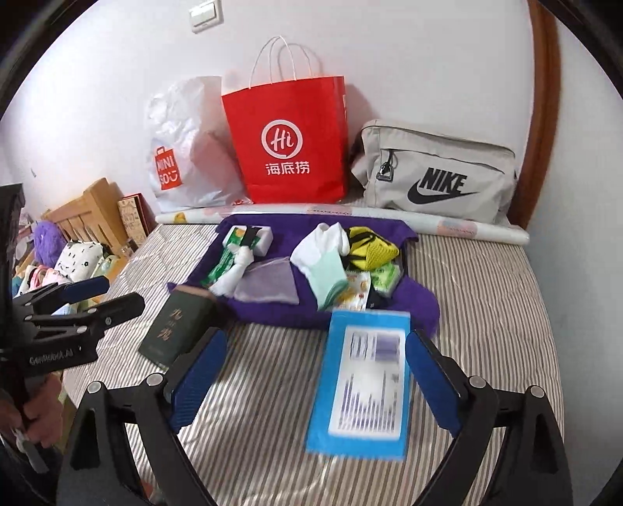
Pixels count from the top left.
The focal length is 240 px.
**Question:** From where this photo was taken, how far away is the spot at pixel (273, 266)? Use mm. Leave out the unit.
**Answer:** 380

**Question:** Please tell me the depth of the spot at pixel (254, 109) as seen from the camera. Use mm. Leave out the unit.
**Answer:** 379

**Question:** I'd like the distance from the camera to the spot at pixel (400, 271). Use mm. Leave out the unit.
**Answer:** 322

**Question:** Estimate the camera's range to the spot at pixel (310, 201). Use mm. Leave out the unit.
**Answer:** 509

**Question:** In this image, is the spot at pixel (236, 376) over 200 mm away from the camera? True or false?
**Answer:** true

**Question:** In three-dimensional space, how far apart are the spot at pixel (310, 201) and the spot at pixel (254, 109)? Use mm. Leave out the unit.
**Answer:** 232

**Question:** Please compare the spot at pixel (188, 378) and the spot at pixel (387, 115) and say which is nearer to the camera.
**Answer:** spot at pixel (188, 378)

